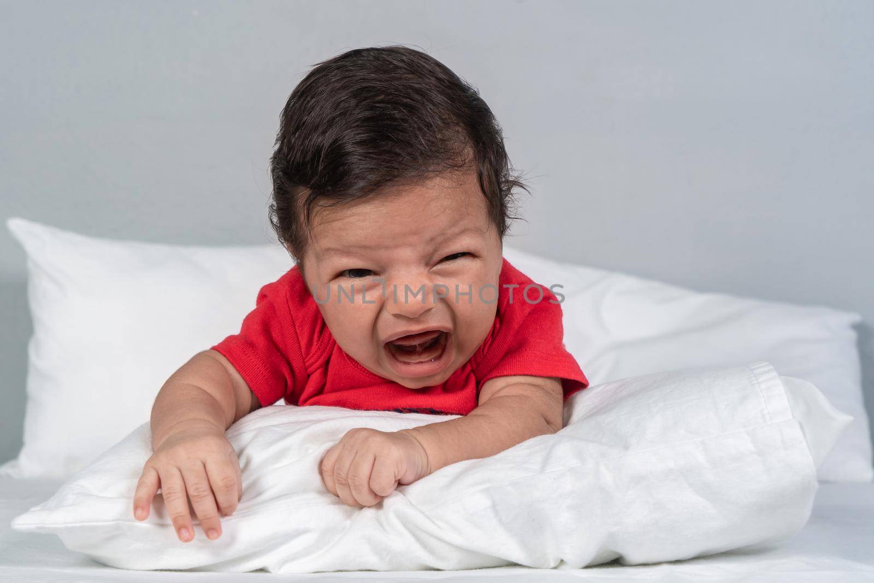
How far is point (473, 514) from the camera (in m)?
0.505
